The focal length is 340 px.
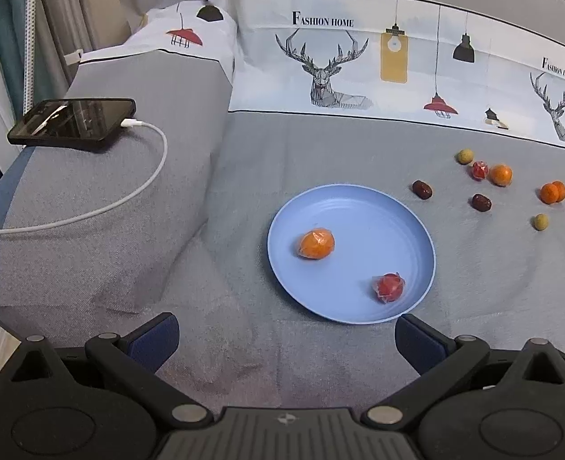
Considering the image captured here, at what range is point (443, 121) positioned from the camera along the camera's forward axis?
1.920 feet

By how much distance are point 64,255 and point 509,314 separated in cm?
46.9

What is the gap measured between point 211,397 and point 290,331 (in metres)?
0.115

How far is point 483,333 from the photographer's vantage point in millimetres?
320

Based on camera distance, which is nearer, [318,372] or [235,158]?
[318,372]

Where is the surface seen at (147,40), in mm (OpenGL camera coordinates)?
(-220, 306, -444)

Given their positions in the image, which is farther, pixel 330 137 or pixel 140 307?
pixel 330 137

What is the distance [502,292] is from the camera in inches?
13.83

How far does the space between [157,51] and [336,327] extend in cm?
45.6

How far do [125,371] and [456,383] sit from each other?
83 millimetres

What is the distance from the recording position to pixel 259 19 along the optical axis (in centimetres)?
57.6

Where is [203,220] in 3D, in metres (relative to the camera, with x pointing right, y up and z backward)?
(-0.095, 0.011, -0.397)

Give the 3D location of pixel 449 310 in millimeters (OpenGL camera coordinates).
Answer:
(192, -92, -343)

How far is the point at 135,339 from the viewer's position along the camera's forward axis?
10.1cm

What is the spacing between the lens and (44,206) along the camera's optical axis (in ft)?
0.771

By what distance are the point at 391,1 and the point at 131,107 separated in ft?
1.848

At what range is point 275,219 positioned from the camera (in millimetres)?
393

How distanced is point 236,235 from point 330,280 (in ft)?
0.421

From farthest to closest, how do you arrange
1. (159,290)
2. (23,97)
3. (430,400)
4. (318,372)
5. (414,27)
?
(23,97) > (414,27) > (318,372) > (159,290) > (430,400)

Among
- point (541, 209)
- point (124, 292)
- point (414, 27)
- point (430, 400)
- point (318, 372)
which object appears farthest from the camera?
point (414, 27)

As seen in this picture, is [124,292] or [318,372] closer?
[124,292]

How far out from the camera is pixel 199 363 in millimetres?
256

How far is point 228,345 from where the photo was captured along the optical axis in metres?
0.283
